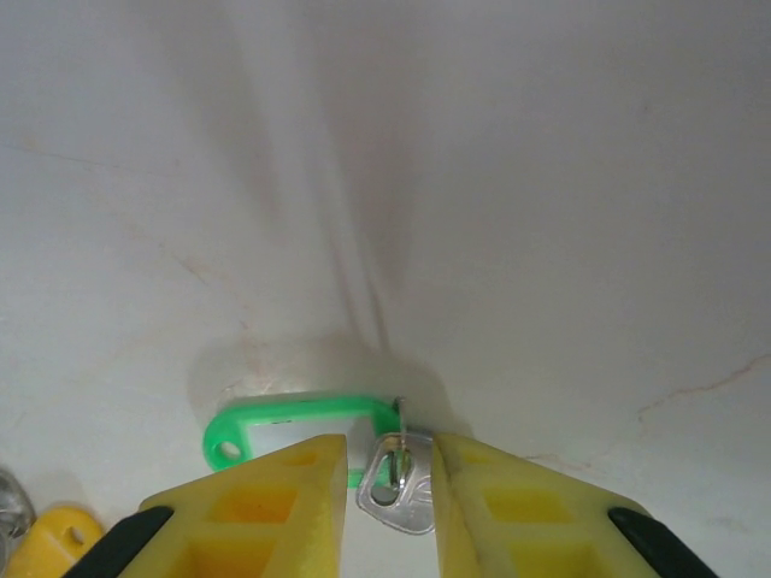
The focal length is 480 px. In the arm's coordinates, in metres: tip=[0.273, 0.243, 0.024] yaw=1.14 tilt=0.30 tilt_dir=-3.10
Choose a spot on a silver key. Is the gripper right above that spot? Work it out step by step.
Silver key: at (406, 491)
Spot straight below the gripper: (395, 433)
Error right in the picture ≈ 0.003 m
Error up in the picture ≈ -0.015 m
Picture right, in the arm's axes = (cos(yaw), sin(yaw)) = (cos(1.14), sin(1.14)) = (0.418, 0.909)
Picture up, in the arm's axes = (-sin(yaw), cos(yaw)) = (-0.909, 0.418)
Move = error right × picture right + error up × picture up = 0.003 × (0.418, 0.909) + (-0.015) × (-0.909, 0.418) = (0.015, -0.004) m
Target = tip + move = (0.273, 0.243) + (0.015, -0.004) = (0.288, 0.239) m
Length of the move = √(0.015² + (-0.004)²) = 0.016 m
Lined up (within 0.02 m)? 0.016 < 0.02, so yes
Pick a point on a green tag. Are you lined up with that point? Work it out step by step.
Green tag: at (307, 416)
Spot straight below the gripper: (395, 433)
Error right in the picture ≈ -0.020 m
Error up in the picture ≈ 0.002 m
Picture right, in the arm's axes = (cos(yaw), sin(yaw)) = (cos(1.14), sin(1.14)) = (0.418, 0.909)
Picture up, in the arm's axes = (-sin(yaw), cos(yaw)) = (-0.909, 0.418)
Move = error right × picture right + error up × picture up = -0.020 × (0.418, 0.909) + 0.002 × (-0.909, 0.418) = (-0.010, -0.017) m
Target = tip + move = (0.273, 0.243) + (-0.010, -0.017) = (0.263, 0.226) m
Length of the move = √((-0.010)² + (-0.017)²) = 0.01972 m
Lined up (within 0.02 m)? 0.01972 < 0.02, so yes
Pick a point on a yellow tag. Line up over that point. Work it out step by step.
Yellow tag: at (54, 535)
Spot straight below the gripper: (395, 433)
Error right in the picture ≈ -0.089 m
Error up in the picture ≈ -0.036 m
Picture right, in the arm's axes = (cos(yaw), sin(yaw)) = (cos(1.14), sin(1.14)) = (0.418, 0.909)
Picture up, in the arm's axes = (-sin(yaw), cos(yaw)) = (-0.909, 0.418)
Move = error right × picture right + error up × picture up = -0.089 × (0.418, 0.909) + (-0.036) × (-0.909, 0.418) = (-0.004, -0.096) m
Target = tip + move = (0.273, 0.243) + (-0.004, -0.096) = (0.269, 0.147) m
Length of the move = √((-0.004)² + (-0.096)²) = 0.096 m
Lined up before the move (within 0.02 m)? 0.096 ≥ 0.02, so no
